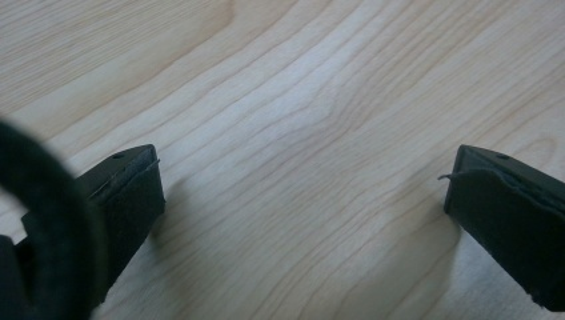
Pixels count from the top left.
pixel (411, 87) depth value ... 12.0 cm
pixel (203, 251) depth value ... 9.5 cm
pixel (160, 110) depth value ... 11.4 cm
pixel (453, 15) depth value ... 13.5 cm
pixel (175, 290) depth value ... 9.1 cm
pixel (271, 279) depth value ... 9.2 cm
